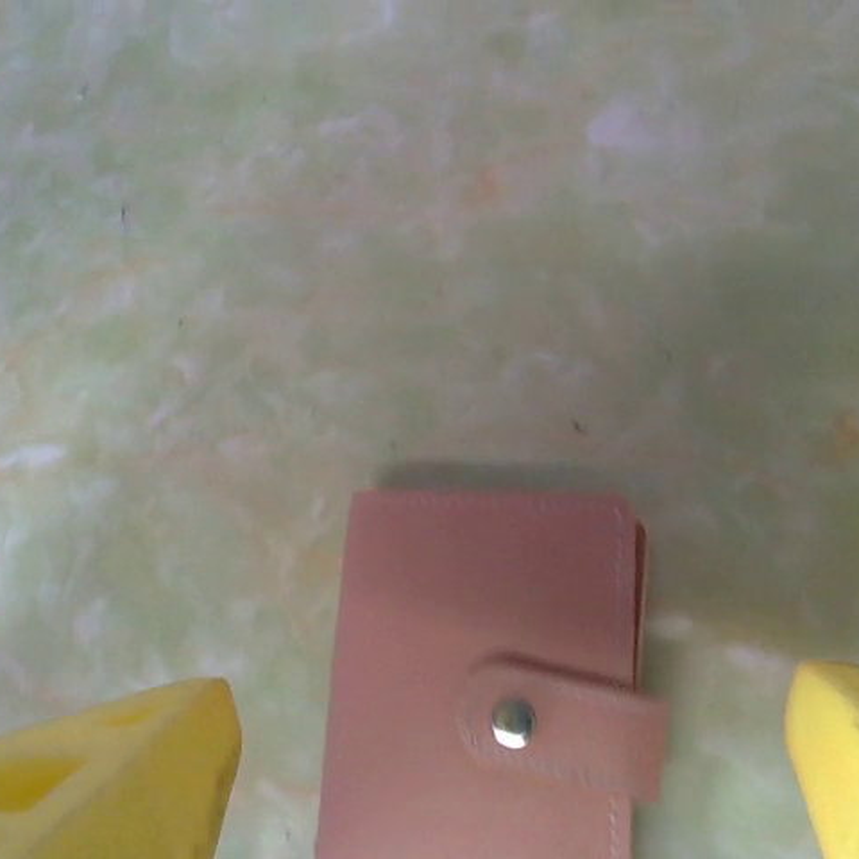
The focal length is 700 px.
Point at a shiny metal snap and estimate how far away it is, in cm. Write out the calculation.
Location: (512, 722)
Endpoints: (513, 698), (513, 748)
Size in pixels = 748 − 698 = 50 px
Physical size ≈ 1.1 cm
Distance = focal length × physical size ÷ size in pixels = 700 × 1.1 ÷ 50 = 15.4 cm
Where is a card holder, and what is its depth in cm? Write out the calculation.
Location: (484, 689)
Endpoints: (333, 674), (637, 674)
Size in pixels = 637 − 333 = 304 px
Physical size ≈ 7.4 cm
Distance = focal length × physical size ÷ size in pixels = 700 × 7.4 ÷ 304 = 17.0 cm
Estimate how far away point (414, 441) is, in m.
0.199
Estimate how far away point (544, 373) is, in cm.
19.3
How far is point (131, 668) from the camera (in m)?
0.208
